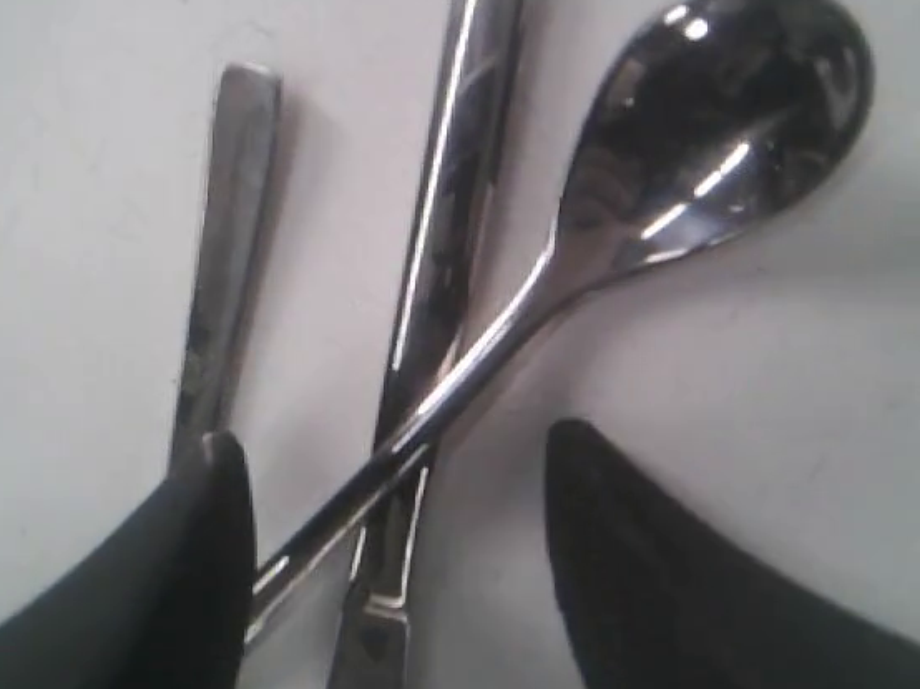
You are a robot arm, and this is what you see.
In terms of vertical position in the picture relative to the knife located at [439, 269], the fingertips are further down.
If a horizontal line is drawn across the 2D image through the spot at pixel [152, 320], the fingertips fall below it.
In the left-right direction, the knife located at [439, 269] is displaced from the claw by 0.9 centimetres right.
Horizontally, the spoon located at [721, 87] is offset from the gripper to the right.
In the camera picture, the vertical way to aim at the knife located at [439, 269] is up.
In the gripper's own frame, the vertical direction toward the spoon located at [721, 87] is up.
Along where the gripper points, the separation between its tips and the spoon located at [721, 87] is 1.3 centimetres.
